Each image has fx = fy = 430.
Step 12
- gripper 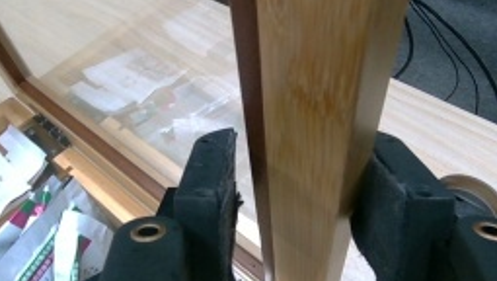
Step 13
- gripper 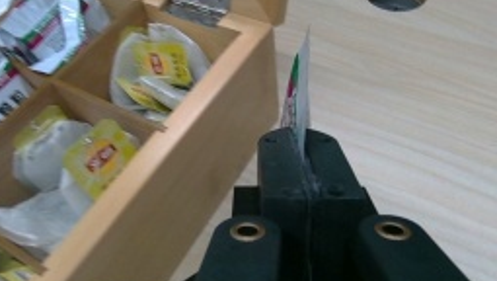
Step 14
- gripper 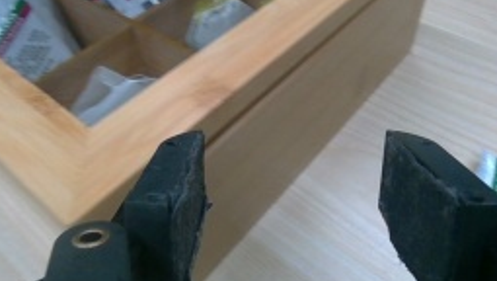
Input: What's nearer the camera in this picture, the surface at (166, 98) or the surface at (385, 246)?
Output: It's the surface at (166, 98).
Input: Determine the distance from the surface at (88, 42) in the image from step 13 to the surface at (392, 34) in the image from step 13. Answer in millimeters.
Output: Approximately 212mm.
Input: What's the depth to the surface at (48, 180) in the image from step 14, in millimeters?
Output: I'd estimate 125mm.
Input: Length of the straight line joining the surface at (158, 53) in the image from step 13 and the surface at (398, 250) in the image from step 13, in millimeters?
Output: 199mm
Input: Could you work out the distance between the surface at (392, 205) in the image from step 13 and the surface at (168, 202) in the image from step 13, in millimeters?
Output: Best guess: 122mm.
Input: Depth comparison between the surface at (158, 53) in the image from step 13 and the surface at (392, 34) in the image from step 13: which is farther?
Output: The surface at (392, 34) in the image from step 13.
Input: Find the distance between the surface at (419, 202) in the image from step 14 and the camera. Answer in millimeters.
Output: Roughly 79mm from the viewpoint.
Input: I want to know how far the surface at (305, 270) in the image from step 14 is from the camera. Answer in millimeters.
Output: About 190mm.
